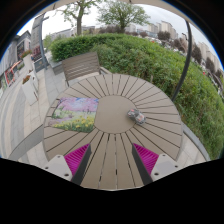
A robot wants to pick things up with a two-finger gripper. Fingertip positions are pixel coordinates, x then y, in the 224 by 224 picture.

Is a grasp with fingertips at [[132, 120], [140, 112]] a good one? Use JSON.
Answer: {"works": true}

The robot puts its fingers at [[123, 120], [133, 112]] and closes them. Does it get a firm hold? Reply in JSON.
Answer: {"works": false, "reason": "finger_hits_object"}

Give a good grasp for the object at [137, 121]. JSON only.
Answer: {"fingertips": [[131, 121], [141, 112]]}

